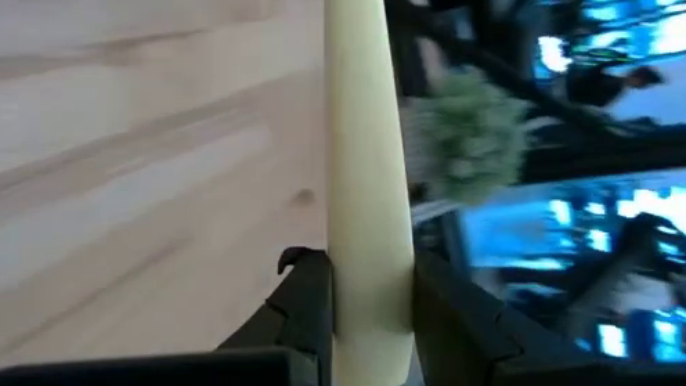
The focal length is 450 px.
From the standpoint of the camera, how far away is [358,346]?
9.8cm

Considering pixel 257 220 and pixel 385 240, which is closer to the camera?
pixel 385 240

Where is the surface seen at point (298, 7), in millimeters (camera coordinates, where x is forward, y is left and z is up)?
(390, 40, 163)

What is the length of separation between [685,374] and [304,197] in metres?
0.347

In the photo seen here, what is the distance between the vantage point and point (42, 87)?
205 mm

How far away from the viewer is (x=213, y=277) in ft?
0.936

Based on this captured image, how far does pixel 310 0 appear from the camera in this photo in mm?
406

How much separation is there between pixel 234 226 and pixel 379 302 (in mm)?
223

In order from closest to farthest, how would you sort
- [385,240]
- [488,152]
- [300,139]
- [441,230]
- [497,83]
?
[385,240] → [300,139] → [488,152] → [497,83] → [441,230]

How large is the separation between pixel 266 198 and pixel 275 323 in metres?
0.270

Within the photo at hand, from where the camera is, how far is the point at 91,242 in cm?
22.0

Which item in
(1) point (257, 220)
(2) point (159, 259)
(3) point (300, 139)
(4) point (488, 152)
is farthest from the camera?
(4) point (488, 152)

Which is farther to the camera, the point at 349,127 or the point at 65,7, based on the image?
the point at 65,7

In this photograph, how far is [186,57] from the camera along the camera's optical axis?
0.919ft

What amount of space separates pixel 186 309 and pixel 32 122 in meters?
0.131

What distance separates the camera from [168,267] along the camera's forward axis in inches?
10.12

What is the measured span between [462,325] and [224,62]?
28.0 centimetres

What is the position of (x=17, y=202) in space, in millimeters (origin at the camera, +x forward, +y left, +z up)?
(192, 144, -4)

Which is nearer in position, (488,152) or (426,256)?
(426,256)

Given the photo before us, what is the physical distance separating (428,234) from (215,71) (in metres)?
0.436

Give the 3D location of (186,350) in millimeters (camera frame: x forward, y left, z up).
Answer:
(263, 93, -93)

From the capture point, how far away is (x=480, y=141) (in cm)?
43.9

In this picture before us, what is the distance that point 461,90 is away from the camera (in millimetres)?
456
